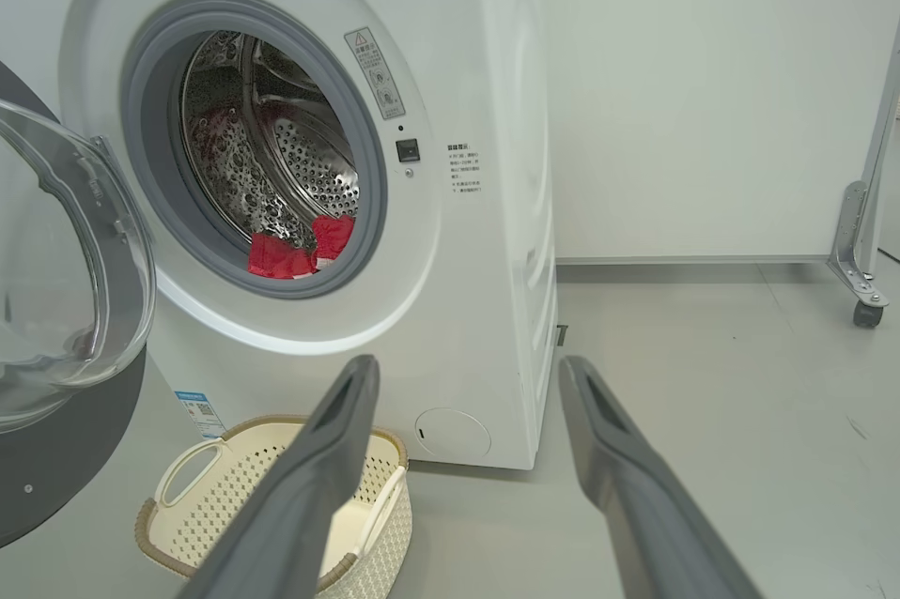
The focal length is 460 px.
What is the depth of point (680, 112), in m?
0.850
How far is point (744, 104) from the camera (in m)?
0.811
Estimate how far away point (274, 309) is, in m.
0.615
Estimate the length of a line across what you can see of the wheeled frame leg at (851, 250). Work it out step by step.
Real size ≈ 24.2 cm
Edge pixels: (843, 202), (865, 327)
Size in pixels = √((865 − 843)² + (327 − 202)²) = 127 px
